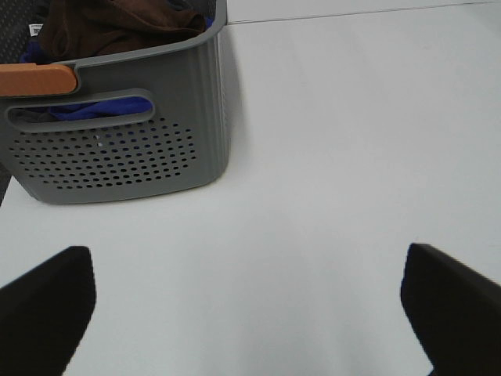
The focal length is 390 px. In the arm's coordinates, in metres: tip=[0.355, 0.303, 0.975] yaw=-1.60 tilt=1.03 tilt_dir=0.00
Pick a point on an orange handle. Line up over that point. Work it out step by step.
Orange handle: pixel (36, 79)
Going straight down, the gripper lands: below the picture
Gap right in the picture ≈ -0.164 m
Gap up in the picture ≈ 0.188 m
Picture right, in the arm's axes = (cos(yaw), sin(yaw)) = (cos(-1.60), sin(-1.60)) = (-0.029, -1.000)
Picture up, in the arm's axes = (-sin(yaw), cos(yaw)) = (1.000, -0.029)
Move = gap right × picture right + gap up × picture up = -0.164 × (-0.029, -1.000) + 0.188 × (1.000, -0.029) = (0.193, 0.159) m
Goal = tip + move = (0.355, 0.303) + (0.193, 0.159) = (0.548, 0.462) m
Length of the move = √(0.193² + 0.159²) = 0.250 m
Already lined up (within 0.02 m)? 0.250 ≥ 0.02, so no
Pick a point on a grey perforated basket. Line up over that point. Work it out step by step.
Grey perforated basket: pixel (148, 117)
Going straight down, the gripper lands: below the picture
Gap right in the picture ≈ -0.094 m
Gap up in the picture ≈ 0.202 m
Picture right, in the arm's axes = (cos(yaw), sin(yaw)) = (cos(-1.60), sin(-1.60)) = (-0.029, -1.000)
Picture up, in the arm's axes = (-sin(yaw), cos(yaw)) = (1.000, -0.029)
Move = gap right × picture right + gap up × picture up = -0.094 × (-0.029, -1.000) + 0.202 × (1.000, -0.029) = (0.205, 0.088) m
Goal = tip + move = (0.355, 0.303) + (0.205, 0.088) = (0.560, 0.391) m
Length of the move = √(0.205² + 0.088²) = 0.223 m
Already lined up (within 0.02 m)? 0.223 ≥ 0.02, so no
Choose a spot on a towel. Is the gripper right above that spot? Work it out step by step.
Towel: pixel (117, 23)
Going straight down, the gripper lands: below the picture
Gap right in the picture ≈ -0.162 m
Gap up in the picture ≈ 0.380 m
Picture right, in the arm's axes = (cos(yaw), sin(yaw)) = (cos(-1.60), sin(-1.60)) = (-0.029, -1.000)
Picture up, in the arm's axes = (-sin(yaw), cos(yaw)) = (1.000, -0.029)
Move = gap right × picture right + gap up × picture up = -0.162 × (-0.029, -1.000) + 0.380 × (1.000, -0.029) = (0.385, 0.151) m
Goal = tip + move = (0.355, 0.303) + (0.385, 0.151) = (0.740, 0.454) m
Length of the move = √(0.385² + 0.151²) = 0.414 m
Lined up (within 0.02 m)? 0.414 ≥ 0.02, so no
